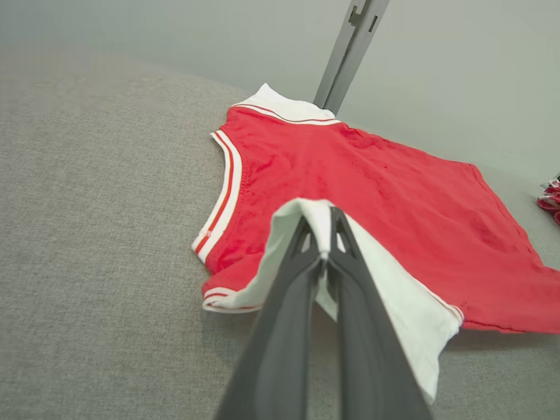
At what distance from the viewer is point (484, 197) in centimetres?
39.5

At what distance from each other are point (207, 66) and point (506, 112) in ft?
2.850

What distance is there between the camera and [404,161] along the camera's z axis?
396mm

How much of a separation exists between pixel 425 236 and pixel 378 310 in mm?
266

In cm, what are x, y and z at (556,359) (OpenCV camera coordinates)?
(27.4, 15.1, 24.5)

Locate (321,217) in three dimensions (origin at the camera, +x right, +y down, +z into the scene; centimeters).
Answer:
(1.4, 0.2, 9.2)

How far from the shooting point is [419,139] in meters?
0.830

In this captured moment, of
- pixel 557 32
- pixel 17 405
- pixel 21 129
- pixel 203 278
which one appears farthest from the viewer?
pixel 557 32

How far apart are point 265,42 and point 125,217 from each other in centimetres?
57.6

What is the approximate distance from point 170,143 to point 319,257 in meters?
0.253

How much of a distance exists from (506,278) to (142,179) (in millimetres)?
374

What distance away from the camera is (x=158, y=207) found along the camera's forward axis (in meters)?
0.235

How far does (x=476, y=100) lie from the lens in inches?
29.30

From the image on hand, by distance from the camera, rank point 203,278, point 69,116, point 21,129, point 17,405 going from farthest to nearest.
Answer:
point 69,116 → point 21,129 → point 203,278 → point 17,405

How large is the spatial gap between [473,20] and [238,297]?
823 millimetres

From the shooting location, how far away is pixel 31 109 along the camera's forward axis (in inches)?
10.90

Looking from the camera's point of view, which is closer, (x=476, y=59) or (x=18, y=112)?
(x=18, y=112)

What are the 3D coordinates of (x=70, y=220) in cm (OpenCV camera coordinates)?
(-14.5, 0.7, 21.1)

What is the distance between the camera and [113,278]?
0.194 metres

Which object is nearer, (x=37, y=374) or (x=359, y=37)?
(x=37, y=374)

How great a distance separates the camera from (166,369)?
171mm

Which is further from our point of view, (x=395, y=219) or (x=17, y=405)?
(x=395, y=219)

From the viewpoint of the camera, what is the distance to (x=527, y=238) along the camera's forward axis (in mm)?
352
